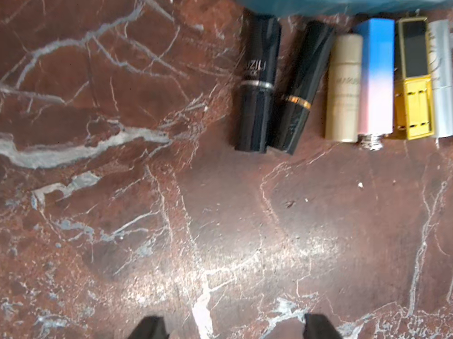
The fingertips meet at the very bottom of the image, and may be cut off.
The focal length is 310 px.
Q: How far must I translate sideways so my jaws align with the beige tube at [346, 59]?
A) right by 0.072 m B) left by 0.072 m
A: A) right by 0.072 m
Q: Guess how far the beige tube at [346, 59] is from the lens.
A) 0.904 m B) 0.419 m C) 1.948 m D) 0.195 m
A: D) 0.195 m
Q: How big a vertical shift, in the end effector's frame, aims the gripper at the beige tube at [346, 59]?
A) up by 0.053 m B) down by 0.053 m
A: A) up by 0.053 m
